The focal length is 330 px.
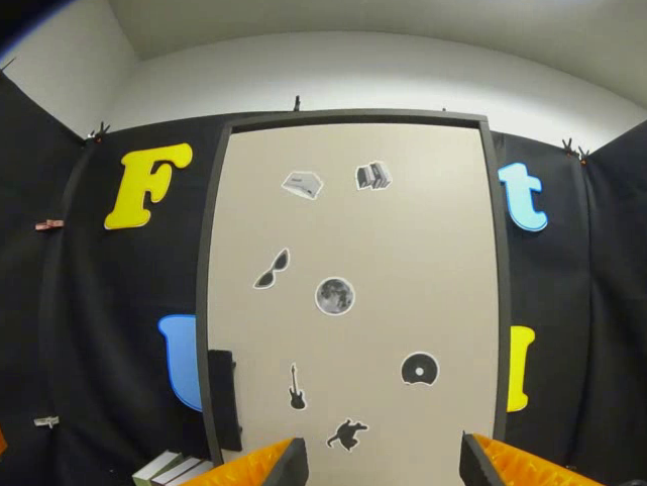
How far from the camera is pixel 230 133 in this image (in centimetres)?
44.5

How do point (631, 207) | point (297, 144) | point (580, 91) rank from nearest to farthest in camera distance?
1. point (297, 144)
2. point (631, 207)
3. point (580, 91)

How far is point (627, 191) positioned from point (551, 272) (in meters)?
0.423

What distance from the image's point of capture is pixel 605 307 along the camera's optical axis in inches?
29.06

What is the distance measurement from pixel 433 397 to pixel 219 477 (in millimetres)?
282

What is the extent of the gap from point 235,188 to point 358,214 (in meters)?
0.167

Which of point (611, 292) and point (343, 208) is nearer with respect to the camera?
point (343, 208)

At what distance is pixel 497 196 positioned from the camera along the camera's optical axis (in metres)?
0.359

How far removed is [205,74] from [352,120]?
0.950 m

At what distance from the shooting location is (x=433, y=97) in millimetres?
1040

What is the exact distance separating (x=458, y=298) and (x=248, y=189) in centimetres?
29.6

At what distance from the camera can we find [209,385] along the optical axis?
332 millimetres

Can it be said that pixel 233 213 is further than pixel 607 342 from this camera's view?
No

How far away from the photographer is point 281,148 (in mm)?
420

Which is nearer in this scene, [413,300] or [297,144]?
[413,300]

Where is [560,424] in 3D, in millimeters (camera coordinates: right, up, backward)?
(815, -698, -735)

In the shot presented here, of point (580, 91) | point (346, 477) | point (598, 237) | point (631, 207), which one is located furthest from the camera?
point (580, 91)

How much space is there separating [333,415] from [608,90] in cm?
237.6

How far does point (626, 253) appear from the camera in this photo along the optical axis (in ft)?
2.221

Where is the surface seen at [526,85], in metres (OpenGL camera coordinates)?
(0.841, 0.861, -1.098)

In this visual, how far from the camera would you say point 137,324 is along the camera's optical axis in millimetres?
832

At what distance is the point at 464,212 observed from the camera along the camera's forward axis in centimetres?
35.8

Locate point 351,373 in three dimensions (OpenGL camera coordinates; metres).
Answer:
(0.027, -0.157, -0.321)
